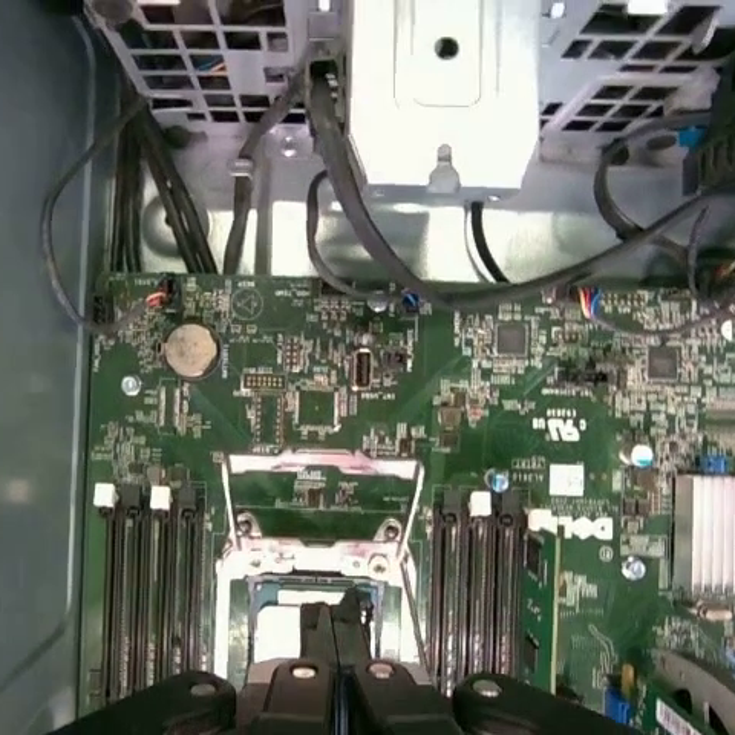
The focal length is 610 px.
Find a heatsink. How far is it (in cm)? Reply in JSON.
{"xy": [731, 535], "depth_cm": 22.0}
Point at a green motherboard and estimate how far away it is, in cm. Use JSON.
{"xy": [503, 467], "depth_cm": 23.3}
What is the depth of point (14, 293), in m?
0.182
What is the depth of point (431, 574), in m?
0.231
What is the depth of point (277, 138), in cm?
24.8
